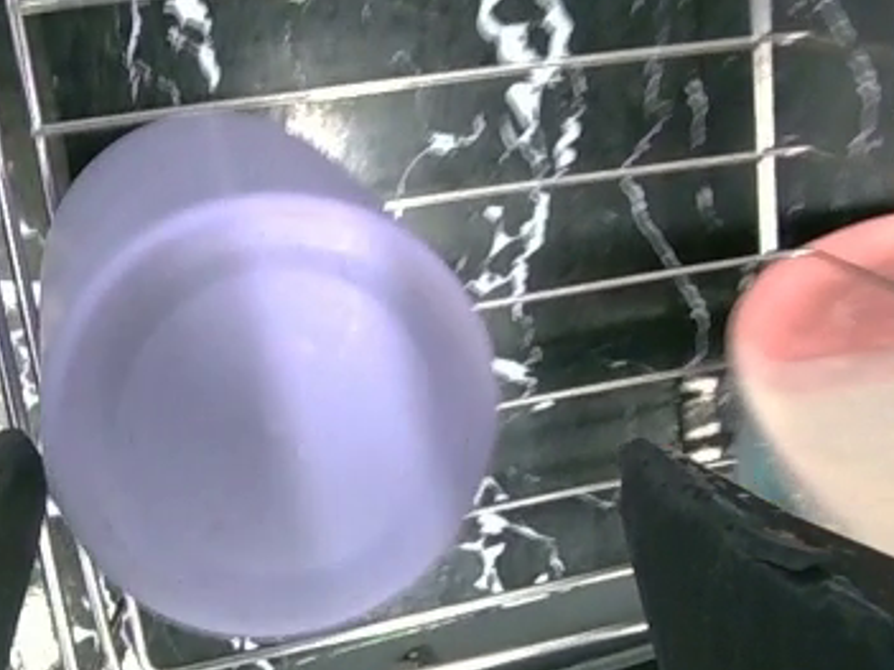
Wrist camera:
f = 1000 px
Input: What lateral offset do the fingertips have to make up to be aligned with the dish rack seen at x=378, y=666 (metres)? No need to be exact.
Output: 0.01 metres right
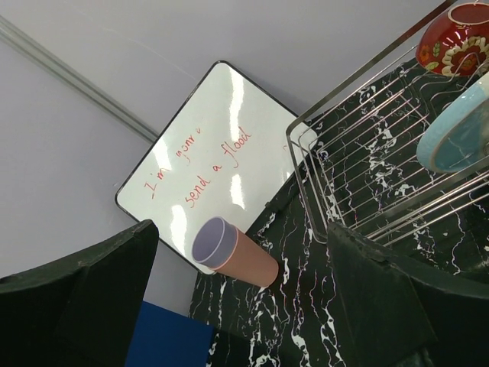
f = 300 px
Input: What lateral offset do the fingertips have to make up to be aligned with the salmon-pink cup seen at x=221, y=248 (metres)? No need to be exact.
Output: 0.04 metres left
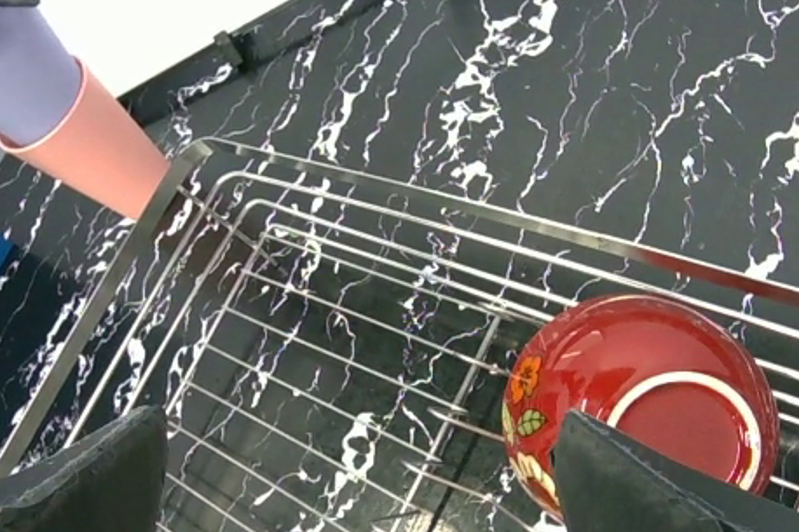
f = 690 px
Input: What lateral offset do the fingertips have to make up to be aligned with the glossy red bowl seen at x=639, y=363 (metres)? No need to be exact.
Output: 0.11 metres right
